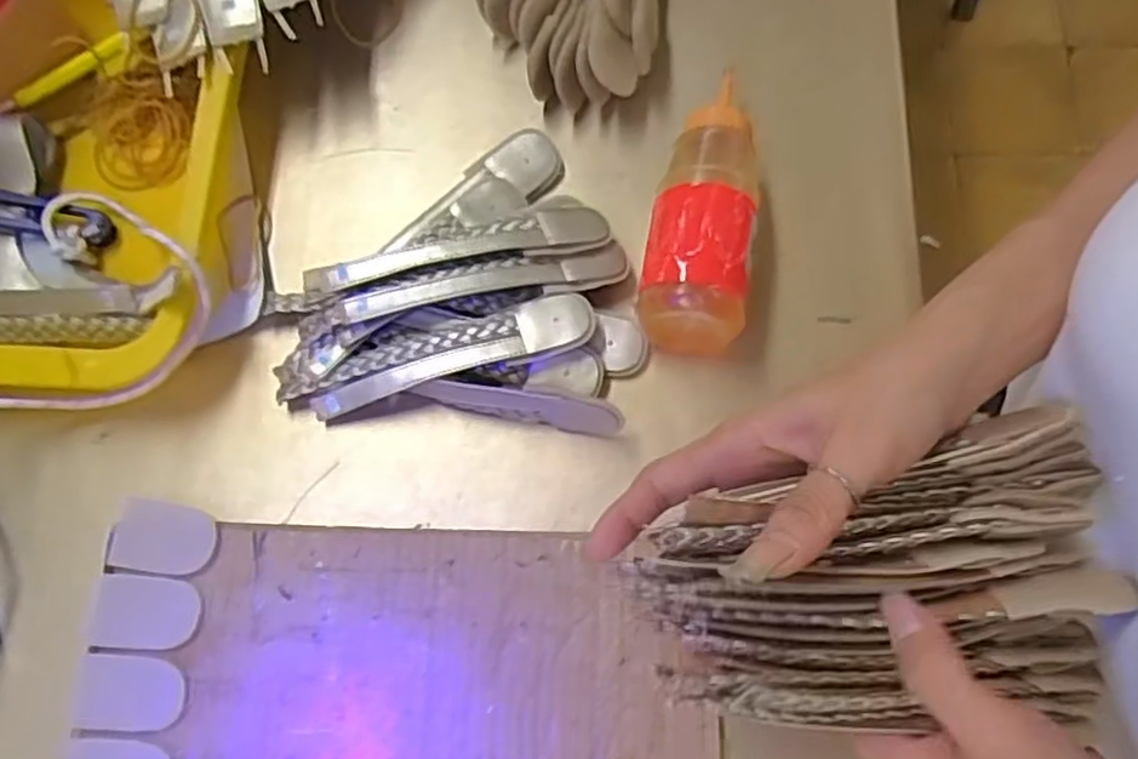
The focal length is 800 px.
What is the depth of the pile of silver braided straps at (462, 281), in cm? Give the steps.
Edges: (277, 367), (645, 364)
Actual size ≈ 18.1 cm
Size in pixels = √((645 - 277)² + (367 - 364)²) = 368 px
Distance = focal length · actual size / size in pixels = 800 · 18.1 / 368 = 39.3 cm
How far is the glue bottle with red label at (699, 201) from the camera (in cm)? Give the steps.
Edges: (727, 76), (692, 357)
Actual size ≈ 14.0 cm
Size in pixels = √((727 - 692)² + (357 - 76)²) = 283 px
Distance = focal length · actual size / size in pixels = 800 · 14.0 / 283 = 39.6 cm
